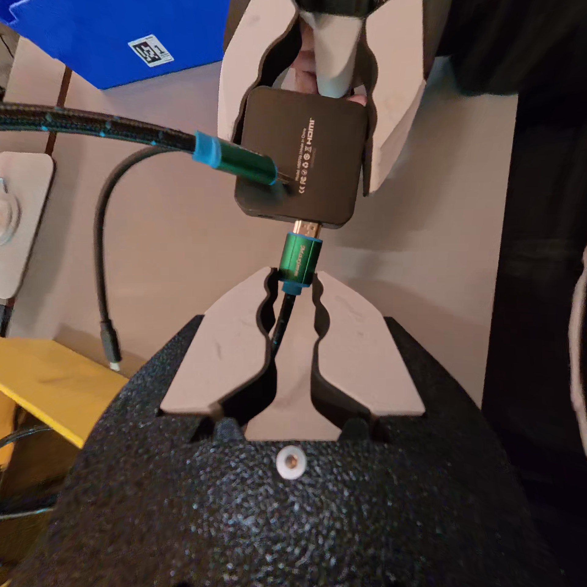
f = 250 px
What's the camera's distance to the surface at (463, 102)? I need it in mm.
Depth: 207 mm.

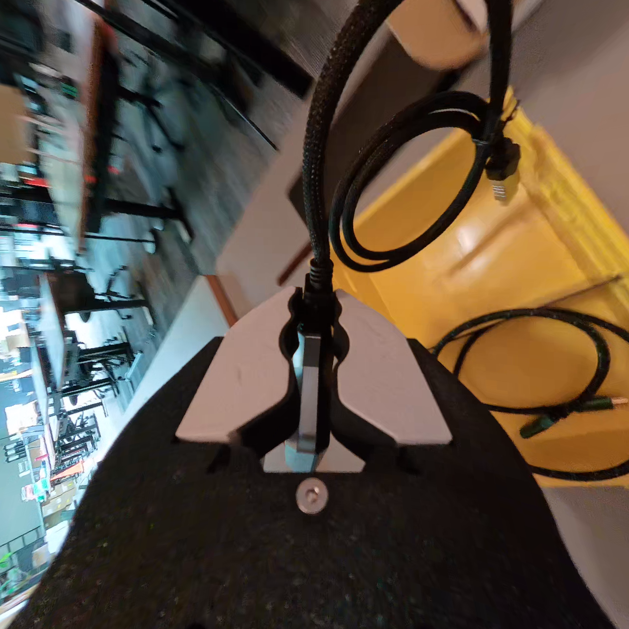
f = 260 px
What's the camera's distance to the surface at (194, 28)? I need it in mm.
Depth: 1597 mm.

